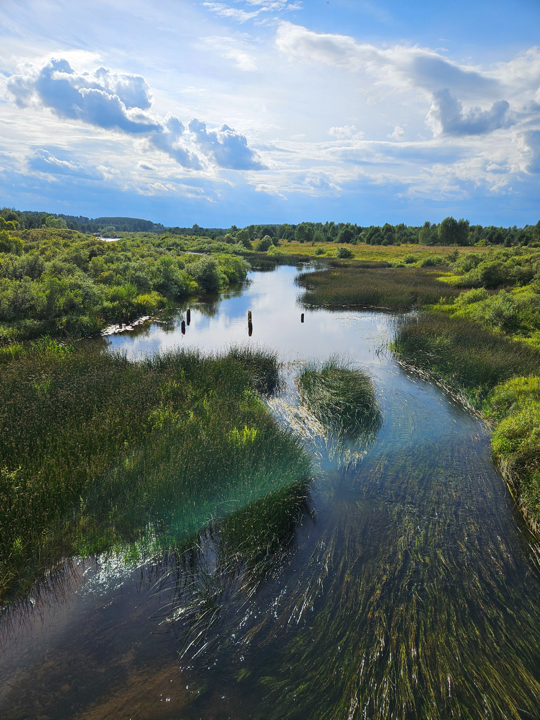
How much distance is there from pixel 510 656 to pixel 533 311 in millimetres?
18198

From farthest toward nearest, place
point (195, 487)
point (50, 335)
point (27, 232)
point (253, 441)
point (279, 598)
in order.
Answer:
point (27, 232), point (50, 335), point (253, 441), point (195, 487), point (279, 598)

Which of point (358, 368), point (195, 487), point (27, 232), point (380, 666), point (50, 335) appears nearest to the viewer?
point (380, 666)

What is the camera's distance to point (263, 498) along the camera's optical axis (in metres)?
6.58

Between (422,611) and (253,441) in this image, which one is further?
(253,441)

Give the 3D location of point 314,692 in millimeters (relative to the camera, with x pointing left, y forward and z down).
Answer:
(-493, 4219, 3667)

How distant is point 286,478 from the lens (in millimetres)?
7137

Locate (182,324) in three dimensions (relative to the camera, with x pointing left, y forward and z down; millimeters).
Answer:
(4704, 20625, -1891)

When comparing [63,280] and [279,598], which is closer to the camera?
[279,598]

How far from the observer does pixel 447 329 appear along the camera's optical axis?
17.4 m

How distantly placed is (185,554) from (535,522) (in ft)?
20.8

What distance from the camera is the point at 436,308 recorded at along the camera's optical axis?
24.7 meters

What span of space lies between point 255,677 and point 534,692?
10.4 ft

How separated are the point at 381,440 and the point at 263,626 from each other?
6.07 metres

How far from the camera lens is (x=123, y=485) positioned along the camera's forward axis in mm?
6543

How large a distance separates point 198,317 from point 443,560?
72.0 feet

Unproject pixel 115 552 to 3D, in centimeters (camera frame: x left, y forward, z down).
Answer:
(238, 589, 296)

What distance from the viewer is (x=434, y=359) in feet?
50.3

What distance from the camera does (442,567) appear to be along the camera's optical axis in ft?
19.9

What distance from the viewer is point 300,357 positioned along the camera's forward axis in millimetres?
16844

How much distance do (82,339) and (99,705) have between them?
53.5 feet

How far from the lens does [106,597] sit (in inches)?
206

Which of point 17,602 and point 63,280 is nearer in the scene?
point 17,602
